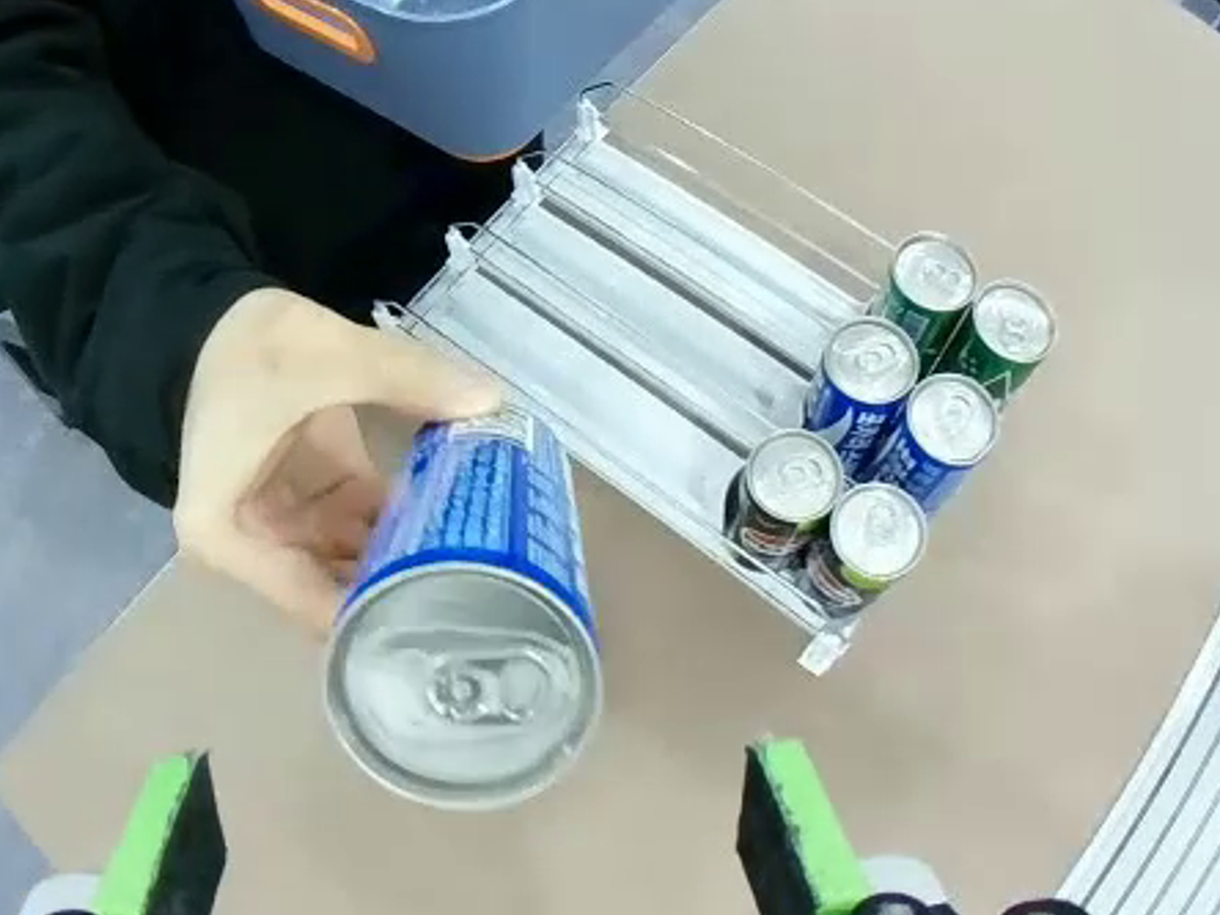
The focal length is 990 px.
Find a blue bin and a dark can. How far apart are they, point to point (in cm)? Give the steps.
Blue bin: pixel (473, 64), depth ≈ 37.5 cm
Dark can: pixel (787, 490), depth ≈ 50.0 cm
Difference in the image plane ≈ 23.8 cm
Depth difference = 50.0 − 37.5 = 12.5 cm
Straight-line distance = √(difference in the image plane² + depth difference²) = √(23.8² + 12.5²) = 26.9 cm
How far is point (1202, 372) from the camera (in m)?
0.606
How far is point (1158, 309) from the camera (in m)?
0.627
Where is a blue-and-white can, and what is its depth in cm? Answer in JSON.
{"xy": [866, 375], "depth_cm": 49.7}
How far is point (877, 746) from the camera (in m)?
0.561
